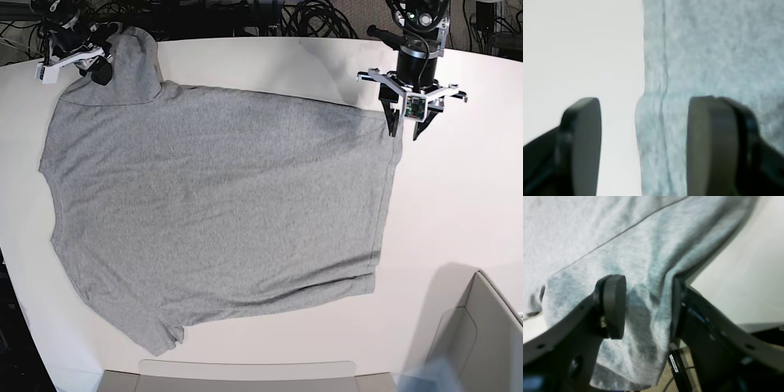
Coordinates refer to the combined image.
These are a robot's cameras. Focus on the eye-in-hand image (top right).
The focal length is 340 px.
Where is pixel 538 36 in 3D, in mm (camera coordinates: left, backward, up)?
(105, -318, 55)

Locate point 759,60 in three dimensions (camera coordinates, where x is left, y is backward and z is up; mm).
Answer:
(-70, -225, 23)

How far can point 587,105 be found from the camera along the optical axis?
104 millimetres

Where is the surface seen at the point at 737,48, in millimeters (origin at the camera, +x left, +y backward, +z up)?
(-58, -235, 33)

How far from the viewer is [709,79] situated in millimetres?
232

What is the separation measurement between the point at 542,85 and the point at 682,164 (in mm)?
145

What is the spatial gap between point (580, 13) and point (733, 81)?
159mm

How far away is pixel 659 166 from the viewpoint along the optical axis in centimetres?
21.5

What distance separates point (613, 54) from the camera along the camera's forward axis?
0.898 ft

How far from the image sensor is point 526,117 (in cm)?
27.8

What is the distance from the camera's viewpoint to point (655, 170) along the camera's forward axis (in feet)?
0.70

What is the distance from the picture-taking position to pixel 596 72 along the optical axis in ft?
0.89

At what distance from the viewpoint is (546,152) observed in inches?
3.48

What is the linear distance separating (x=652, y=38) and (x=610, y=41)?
3.7cm

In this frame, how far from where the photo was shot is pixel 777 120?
201mm

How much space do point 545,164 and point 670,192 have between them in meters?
0.13
